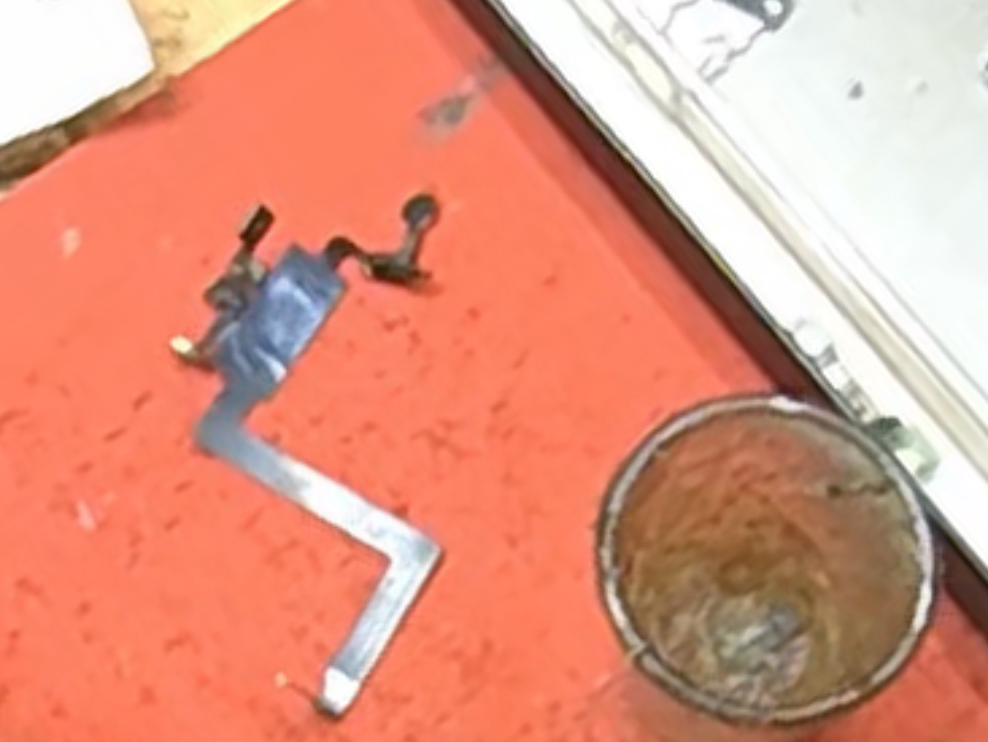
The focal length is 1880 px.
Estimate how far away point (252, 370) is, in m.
0.256
